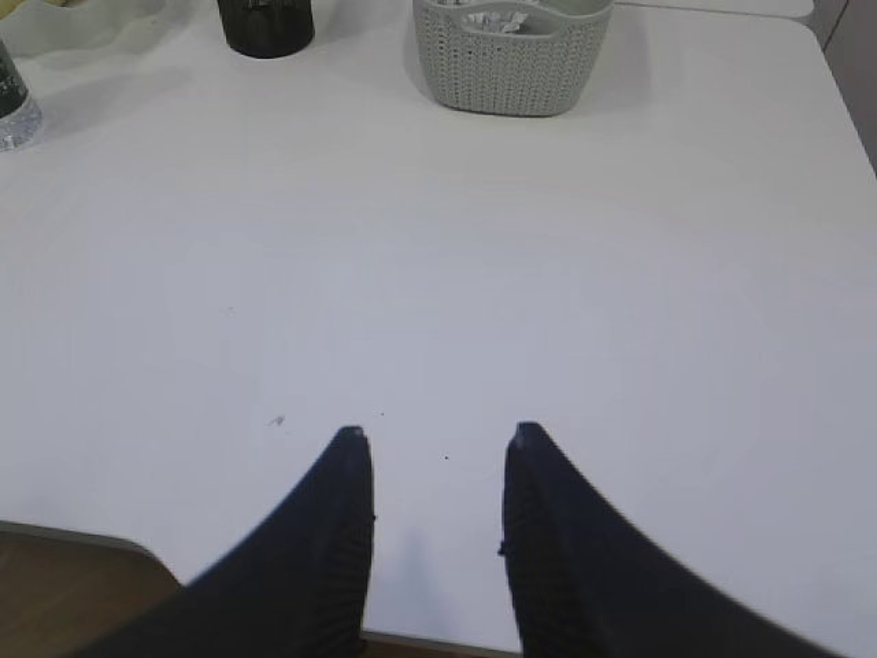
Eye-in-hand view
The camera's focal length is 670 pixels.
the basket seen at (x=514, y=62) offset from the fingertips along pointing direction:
17 in
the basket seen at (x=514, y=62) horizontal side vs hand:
right
